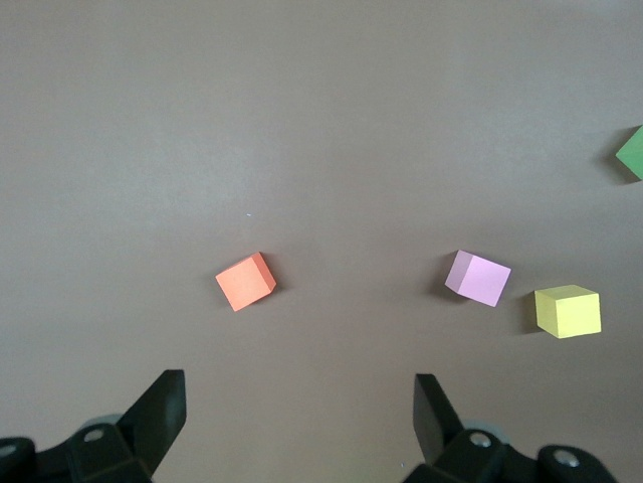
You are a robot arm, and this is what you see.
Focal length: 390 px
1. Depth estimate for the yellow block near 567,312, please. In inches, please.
22.3 in or so.
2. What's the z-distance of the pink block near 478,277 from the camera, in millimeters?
560 mm from the camera.
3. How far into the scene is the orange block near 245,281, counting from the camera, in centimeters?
57.0 cm from the camera.
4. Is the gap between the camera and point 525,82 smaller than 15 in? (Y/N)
N
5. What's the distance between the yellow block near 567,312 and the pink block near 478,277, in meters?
Roughly 0.143 m.
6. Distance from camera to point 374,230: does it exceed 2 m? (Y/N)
N
